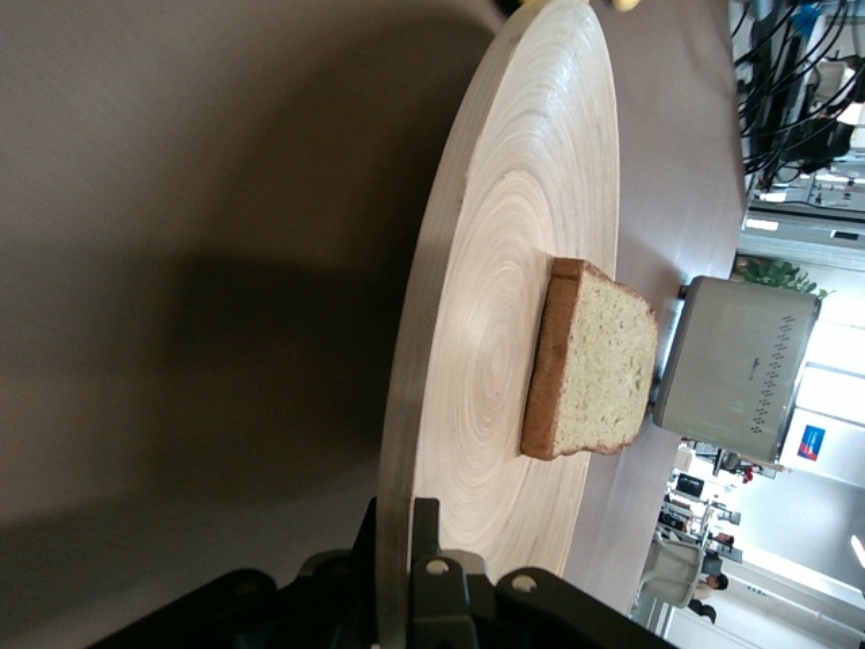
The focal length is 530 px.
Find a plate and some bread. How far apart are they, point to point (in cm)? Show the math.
Plate: pixel (500, 325), depth: about 23.2 cm
Bread: pixel (588, 364), depth: about 29.5 cm
Offset in the image plane: about 6.1 cm
Depth offset = 29.5 - 23.2 = 6.3 cm
Distance = sqrt(offset in the image plane^2 + depth offset^2) = sqrt(6.1^2 + 6.3^2) = 8.8 cm
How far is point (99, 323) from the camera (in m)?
0.12
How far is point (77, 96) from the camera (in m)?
0.10
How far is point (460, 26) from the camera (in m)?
0.20
